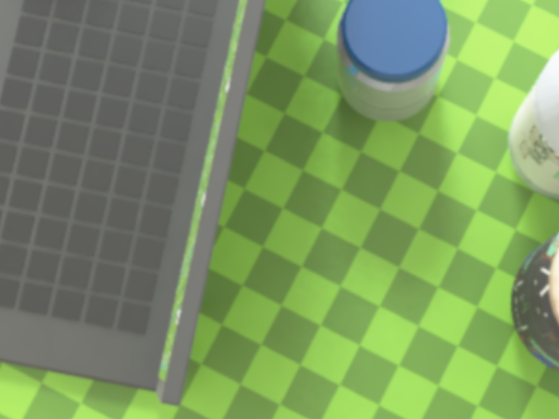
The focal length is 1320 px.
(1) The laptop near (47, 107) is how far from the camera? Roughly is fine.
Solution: ~775 millimeters.
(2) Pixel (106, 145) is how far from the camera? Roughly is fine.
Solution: ~771 millimeters.
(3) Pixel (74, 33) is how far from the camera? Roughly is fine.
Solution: ~781 millimeters.
